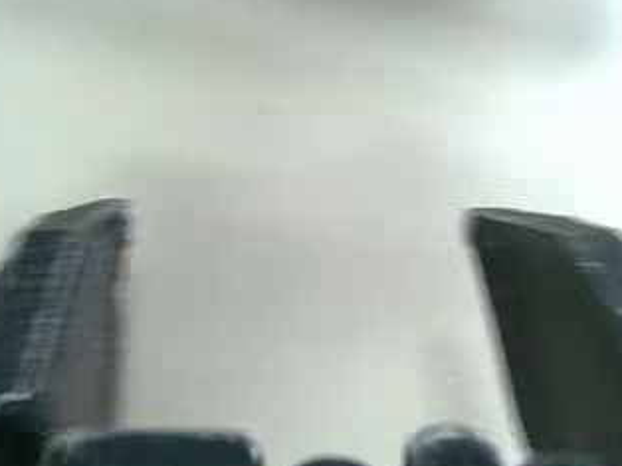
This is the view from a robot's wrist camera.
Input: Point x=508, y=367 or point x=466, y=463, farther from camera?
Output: Point x=508, y=367 is farther.
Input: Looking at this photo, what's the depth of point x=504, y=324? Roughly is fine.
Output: About 97 millimetres.
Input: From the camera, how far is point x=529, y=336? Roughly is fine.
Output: I'd say 91 millimetres.
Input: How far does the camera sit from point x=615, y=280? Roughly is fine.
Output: I'd say 77 millimetres.
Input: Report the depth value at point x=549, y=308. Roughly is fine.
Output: Approximately 86 millimetres.
